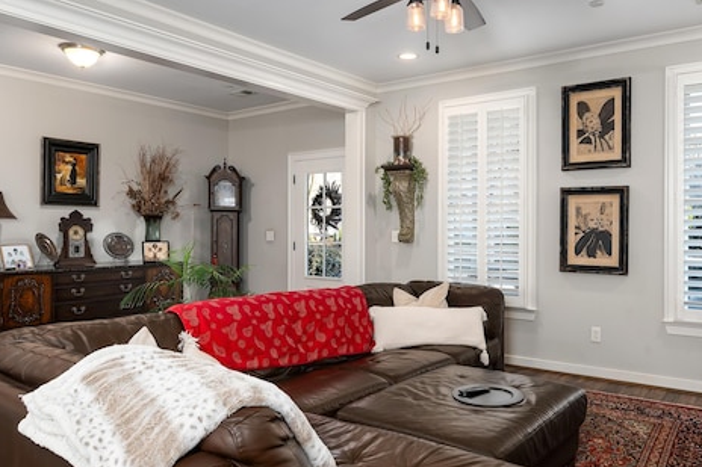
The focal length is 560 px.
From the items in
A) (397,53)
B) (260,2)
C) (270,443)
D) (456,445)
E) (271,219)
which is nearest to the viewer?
(270,443)

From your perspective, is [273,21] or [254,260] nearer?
[273,21]

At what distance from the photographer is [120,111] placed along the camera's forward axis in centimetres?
603

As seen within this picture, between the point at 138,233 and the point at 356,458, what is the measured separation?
16.6 feet

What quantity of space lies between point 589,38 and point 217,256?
4.65m

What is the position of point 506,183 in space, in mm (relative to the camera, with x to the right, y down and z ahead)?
(1355, -437, 4751)

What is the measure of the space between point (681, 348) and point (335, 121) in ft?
13.1

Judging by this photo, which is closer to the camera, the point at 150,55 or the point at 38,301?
the point at 150,55

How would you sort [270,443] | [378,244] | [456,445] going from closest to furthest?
[270,443], [456,445], [378,244]

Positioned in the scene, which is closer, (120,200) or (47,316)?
(47,316)

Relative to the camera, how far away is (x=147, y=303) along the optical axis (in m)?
5.62

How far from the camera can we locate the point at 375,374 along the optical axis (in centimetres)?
311

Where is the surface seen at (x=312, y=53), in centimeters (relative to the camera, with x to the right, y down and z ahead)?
(-31, -149, 457)

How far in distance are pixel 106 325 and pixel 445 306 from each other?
234 cm

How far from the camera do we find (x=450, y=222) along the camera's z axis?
16.7ft

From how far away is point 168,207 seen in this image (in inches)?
249

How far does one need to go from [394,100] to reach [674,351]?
10.8 ft

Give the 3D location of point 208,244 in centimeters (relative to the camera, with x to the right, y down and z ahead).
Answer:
(-173, 12, 689)

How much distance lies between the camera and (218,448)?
1.19 m

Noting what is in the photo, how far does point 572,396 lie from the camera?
260cm

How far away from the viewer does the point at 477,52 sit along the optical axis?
14.6 feet

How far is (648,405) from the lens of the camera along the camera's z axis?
143 inches

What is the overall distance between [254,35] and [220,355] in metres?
2.45
